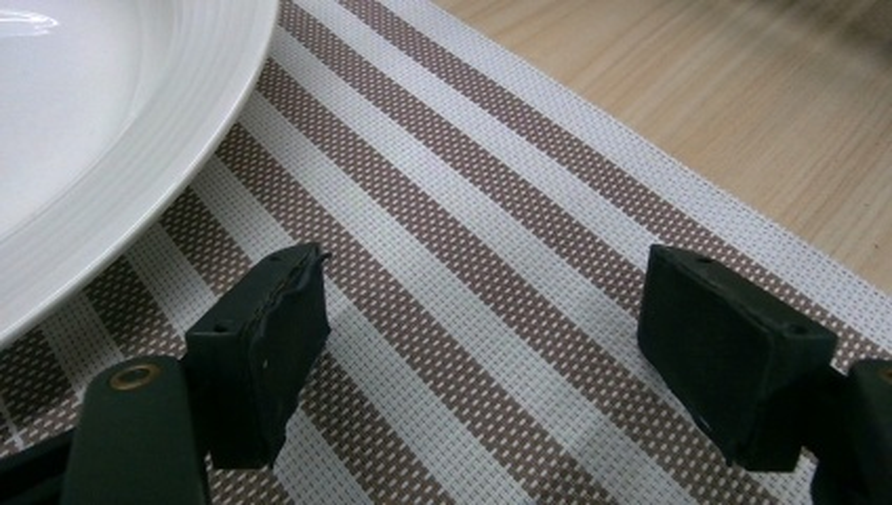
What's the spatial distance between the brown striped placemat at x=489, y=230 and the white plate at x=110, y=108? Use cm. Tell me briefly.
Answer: 11.5 centimeters
